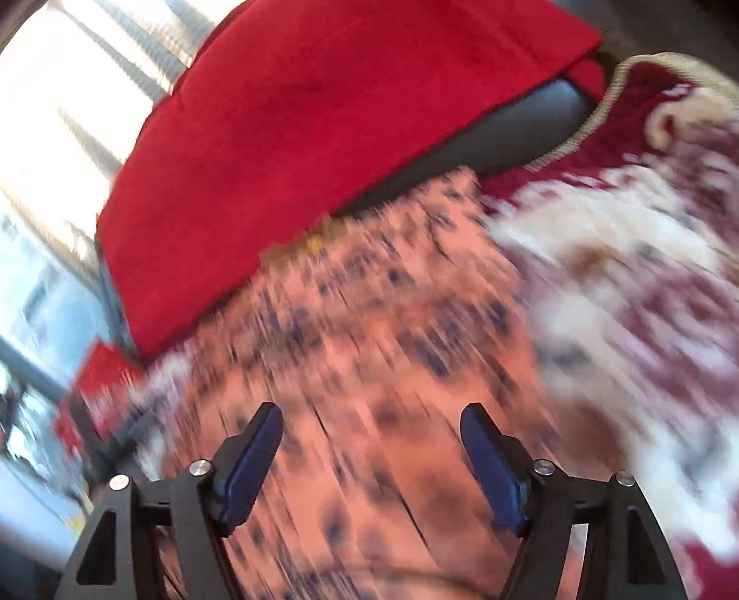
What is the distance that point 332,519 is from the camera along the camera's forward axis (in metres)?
0.160

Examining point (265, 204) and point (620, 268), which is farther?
point (265, 204)

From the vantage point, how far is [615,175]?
0.236 m

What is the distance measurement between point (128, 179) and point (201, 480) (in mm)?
900

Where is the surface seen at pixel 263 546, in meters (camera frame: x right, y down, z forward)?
(-0.081, 0.184, 0.167)

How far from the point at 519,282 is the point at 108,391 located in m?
0.916

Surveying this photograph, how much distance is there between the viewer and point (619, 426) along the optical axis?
11.4cm

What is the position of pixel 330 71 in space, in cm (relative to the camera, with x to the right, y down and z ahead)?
(-5.8, -35.4, 37.7)

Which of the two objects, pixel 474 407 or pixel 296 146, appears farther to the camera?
pixel 296 146

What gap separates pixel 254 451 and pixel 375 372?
14.5cm

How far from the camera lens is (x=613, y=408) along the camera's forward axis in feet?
0.402

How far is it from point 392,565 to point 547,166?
0.415m

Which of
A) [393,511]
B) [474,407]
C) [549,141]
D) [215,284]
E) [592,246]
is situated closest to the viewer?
[474,407]

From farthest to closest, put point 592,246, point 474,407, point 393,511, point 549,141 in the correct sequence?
point 549,141 → point 592,246 → point 393,511 → point 474,407

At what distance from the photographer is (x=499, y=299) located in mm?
203

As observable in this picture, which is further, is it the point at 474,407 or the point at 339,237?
the point at 339,237

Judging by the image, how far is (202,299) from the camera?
1.957 ft

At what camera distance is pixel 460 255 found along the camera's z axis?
250 mm

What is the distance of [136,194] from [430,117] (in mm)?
724

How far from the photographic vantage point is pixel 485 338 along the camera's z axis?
0.190 meters

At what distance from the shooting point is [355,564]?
0.132m

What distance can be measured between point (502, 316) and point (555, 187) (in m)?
0.195

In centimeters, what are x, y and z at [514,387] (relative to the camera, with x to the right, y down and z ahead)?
(8.3, 4.9, 15.8)
